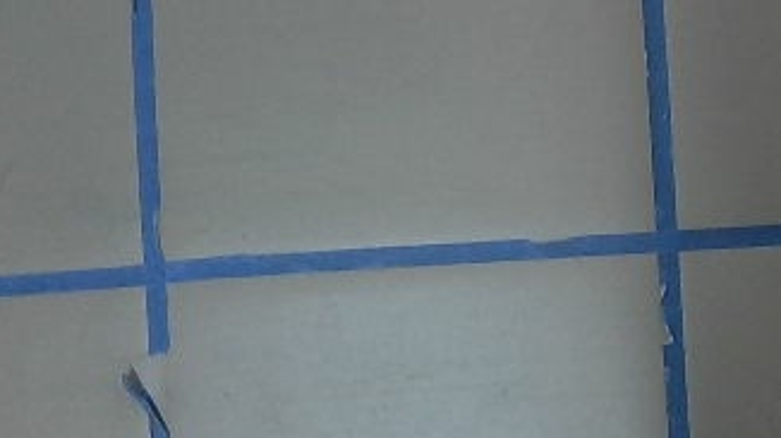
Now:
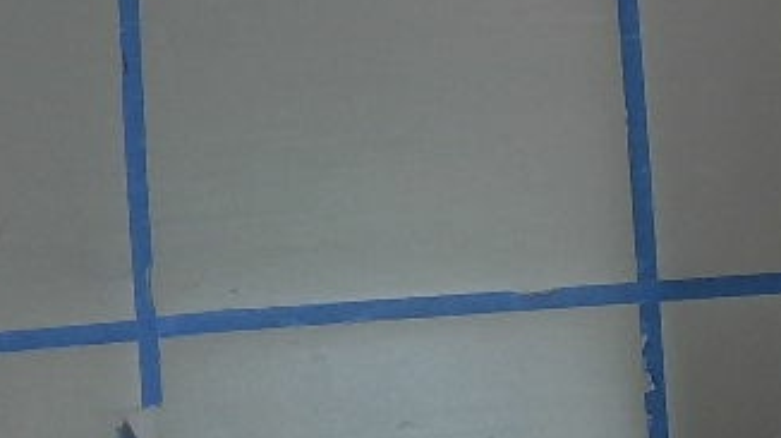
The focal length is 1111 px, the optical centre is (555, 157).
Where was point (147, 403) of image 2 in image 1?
[154, 350]
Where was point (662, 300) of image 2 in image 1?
[681, 250]
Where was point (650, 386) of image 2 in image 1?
[668, 339]
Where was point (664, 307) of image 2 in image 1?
[683, 257]
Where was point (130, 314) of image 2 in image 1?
[137, 259]
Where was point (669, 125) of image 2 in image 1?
[691, 71]
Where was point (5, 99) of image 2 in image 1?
[11, 38]
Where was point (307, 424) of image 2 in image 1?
[317, 373]
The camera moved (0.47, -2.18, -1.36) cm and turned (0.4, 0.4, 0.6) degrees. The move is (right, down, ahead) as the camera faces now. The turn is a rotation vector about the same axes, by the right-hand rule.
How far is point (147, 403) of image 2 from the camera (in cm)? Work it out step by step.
In image 1: (154, 350)
Lens distortion: small
With the camera's turn undone = (154, 350) rotated by (-0.4, -0.4, -0.6) degrees = (147, 363)
Disparity in y = 363 - 403 = -40 px
Pixels from centre = 363 - 157 = 206 px
Depth = (focal length × move down - pixels from centre × move ahead) / disparity = (1111 × (-2.18) - 206 × (-1.36)) / (-40) = (-2421.98 - (-280.16)) / (-40) = -2141.82 / (-40) = 53.5 cm
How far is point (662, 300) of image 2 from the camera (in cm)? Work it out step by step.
In image 1: (681, 250)
Lens distortion: small
With the camera's turn undone = (681, 250) rotated by (-0.4, -0.4, -0.6) degrees = (674, 256)
Disparity in y = 256 - 300 = -44 px
Pixels from centre = 256 - 157 = 99 px
Depth = (focal length × move down - pixels from centre × move ahead) / disparity = (1111 × (-2.18) - 99 × (-1.36)) / (-44) = (-2421.98 - (-134.64)) / (-44) = -2287.34 / (-44) = 52.0 cm
